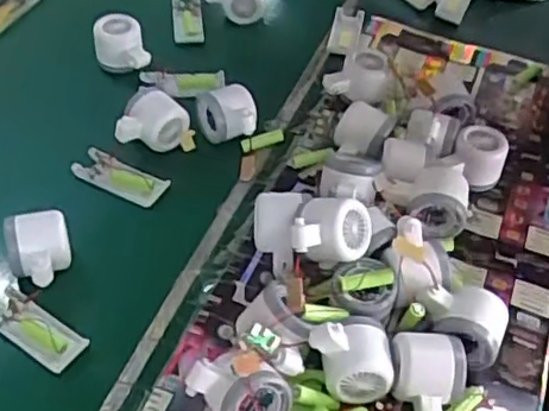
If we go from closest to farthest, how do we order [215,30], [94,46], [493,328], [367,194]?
[493,328] < [367,194] < [94,46] < [215,30]

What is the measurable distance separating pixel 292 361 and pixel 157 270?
0.191 metres

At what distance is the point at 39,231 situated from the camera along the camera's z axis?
2.207 feet

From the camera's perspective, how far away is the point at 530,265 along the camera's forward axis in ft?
2.375

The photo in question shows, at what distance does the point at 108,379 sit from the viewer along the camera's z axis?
62.7 centimetres

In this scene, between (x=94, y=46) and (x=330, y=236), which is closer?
(x=330, y=236)

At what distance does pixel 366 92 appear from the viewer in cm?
85.9

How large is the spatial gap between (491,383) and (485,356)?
25mm

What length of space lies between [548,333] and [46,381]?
0.462 m

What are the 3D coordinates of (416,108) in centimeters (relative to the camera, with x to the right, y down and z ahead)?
(16.5, -11.3, 83.2)

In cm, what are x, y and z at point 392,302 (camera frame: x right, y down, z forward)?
(10.4, 8.5, 62.8)

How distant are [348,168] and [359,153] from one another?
6.3cm

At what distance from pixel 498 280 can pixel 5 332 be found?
473 millimetres

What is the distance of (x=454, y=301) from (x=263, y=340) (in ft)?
0.591

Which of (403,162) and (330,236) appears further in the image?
(403,162)

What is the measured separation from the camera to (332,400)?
0.587 m

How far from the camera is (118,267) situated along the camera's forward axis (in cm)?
69.4

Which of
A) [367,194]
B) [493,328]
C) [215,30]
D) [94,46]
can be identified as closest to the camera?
[493,328]

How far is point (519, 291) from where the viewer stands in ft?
2.304

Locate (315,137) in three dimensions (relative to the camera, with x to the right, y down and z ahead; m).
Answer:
(0.047, -0.079, 0.823)

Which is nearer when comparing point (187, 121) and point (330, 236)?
point (330, 236)

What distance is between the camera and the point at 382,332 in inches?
23.72

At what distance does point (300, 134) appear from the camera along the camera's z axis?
0.827m
